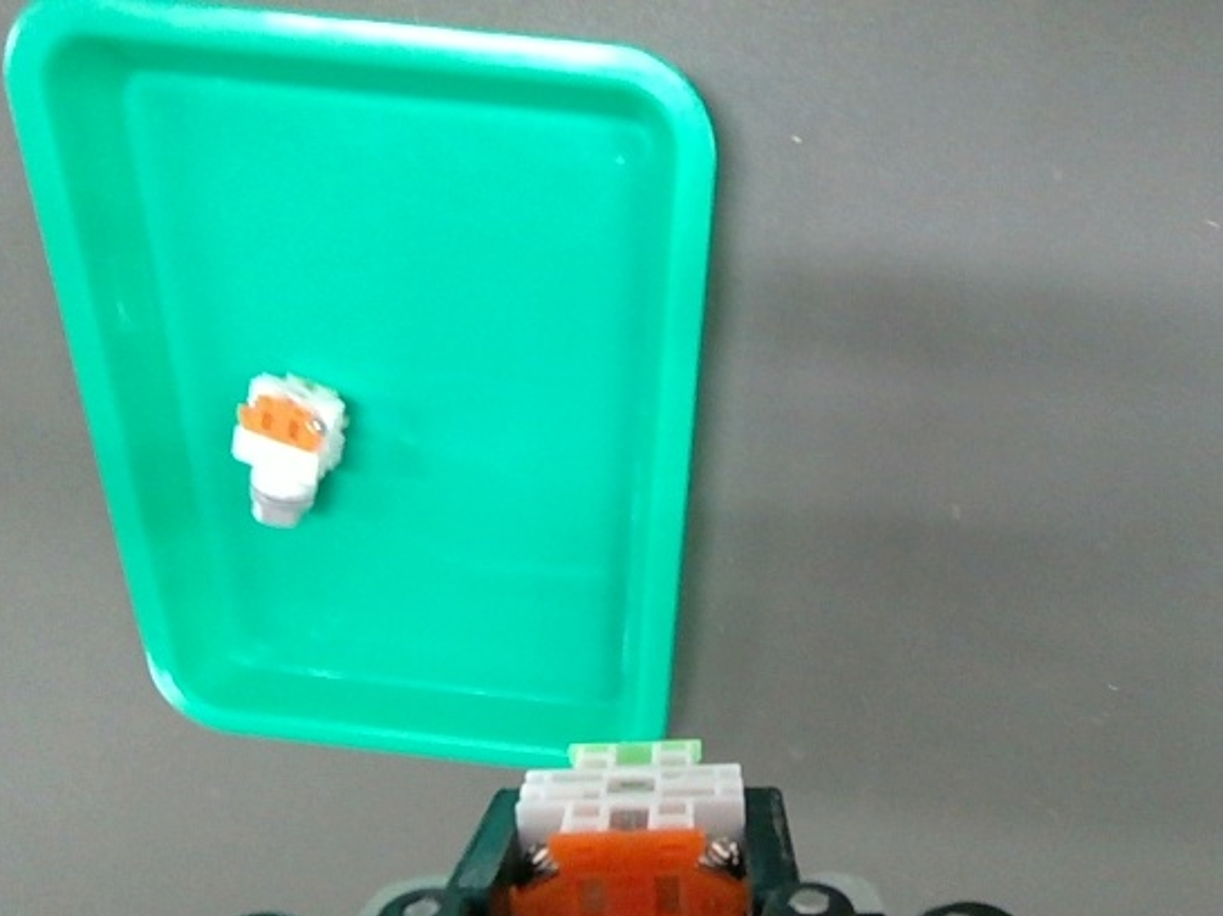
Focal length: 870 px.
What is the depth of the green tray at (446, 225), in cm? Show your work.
Physical size ≈ 26.3 cm
Edges: (75, 360), (691, 412)
Apparent size = √((691 - 75)² + (412 - 360)²) = 618 px
Distance = focal length × physical size / apparent size = 870 × 26.3 / 618 = 37.0 cm
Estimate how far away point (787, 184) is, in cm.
34.4
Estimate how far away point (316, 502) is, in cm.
42.1
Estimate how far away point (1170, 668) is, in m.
0.432
